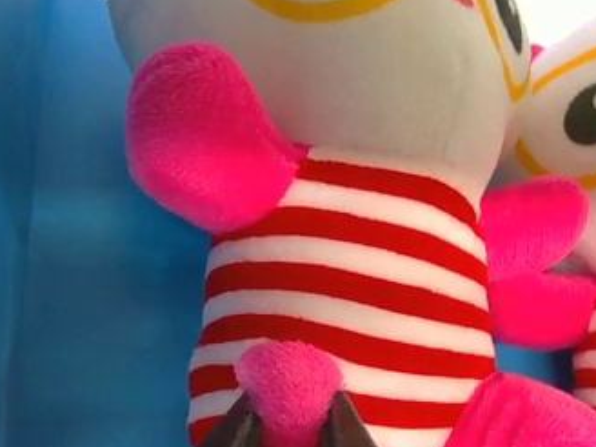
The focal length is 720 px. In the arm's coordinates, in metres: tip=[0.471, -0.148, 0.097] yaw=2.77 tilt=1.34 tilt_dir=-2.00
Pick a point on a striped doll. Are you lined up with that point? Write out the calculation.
Striped doll: pixel (322, 37)
Going straight down, the gripper lands at: (301, 404)
Error right in the image ≈ -0.004 m
Error up in the image ≈ 0.075 m
Image right, in the arm's axes = (cos(yaw), sin(yaw)) = (cos(2.77), sin(2.77)) = (-0.932, 0.363)
Image up, in the arm's axes = (-sin(yaw), cos(yaw)) = (-0.363, -0.932)
Move = error right × image right + error up × image up = -0.004 × (-0.932, 0.363) + 0.075 × (-0.363, -0.932) = (-0.023, -0.071) m
New position = tip + move = (0.471, -0.148) + (-0.023, -0.071) = (0.448, -0.219) m
Distance to move = √((-0.023)² + (-0.071)²) = 0.075 m
Lined up (within 0.02 m)? 0.075 ≥ 0.02, so no
